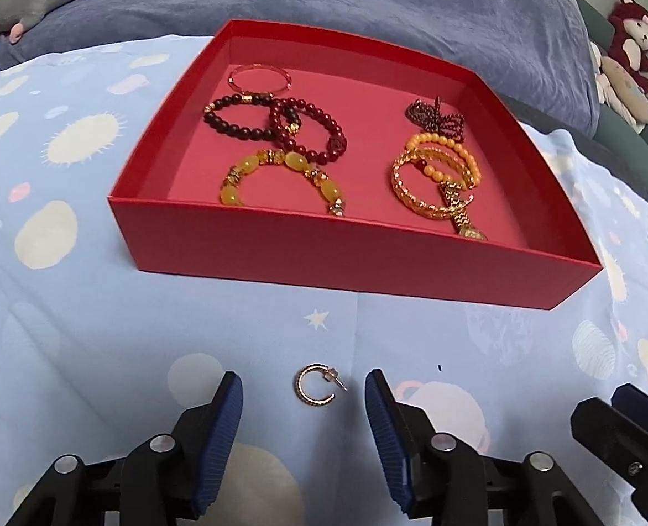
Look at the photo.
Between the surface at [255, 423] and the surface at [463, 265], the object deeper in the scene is the surface at [463, 265].
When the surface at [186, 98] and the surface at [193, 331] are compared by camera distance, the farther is the surface at [186, 98].
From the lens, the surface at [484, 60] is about 75 centimeters away.
